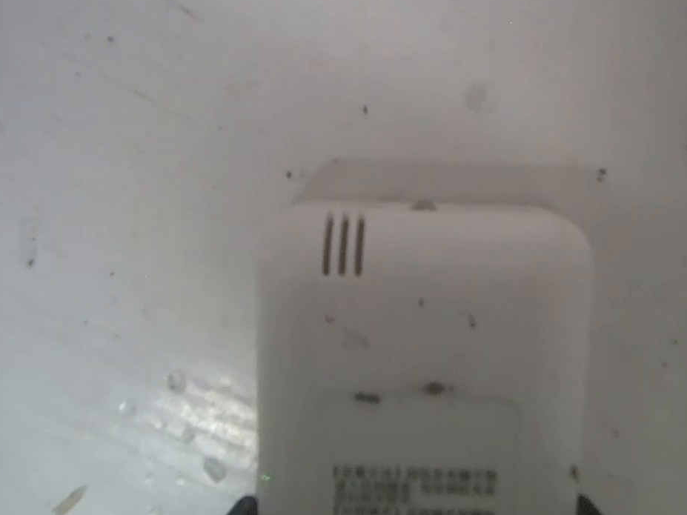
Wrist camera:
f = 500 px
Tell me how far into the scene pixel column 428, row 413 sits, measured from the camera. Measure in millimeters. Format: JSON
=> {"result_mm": 77}
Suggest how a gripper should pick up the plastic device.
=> Grip its opposite sides gently.
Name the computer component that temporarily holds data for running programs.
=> RAM, or random-access memory.
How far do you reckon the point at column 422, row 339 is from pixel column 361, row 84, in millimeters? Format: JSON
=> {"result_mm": 41}
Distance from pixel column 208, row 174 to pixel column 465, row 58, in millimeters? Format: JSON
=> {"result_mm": 48}
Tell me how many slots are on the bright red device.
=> The device is white, with three slots.
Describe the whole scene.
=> A white plastic device with rounded corners lies on a pale, glossy surface scattered with small dark specks and marks. Its visible face has dark slots near one corner and a label with blurry printed text. The tips of something dark show at the bottom edge of the image.
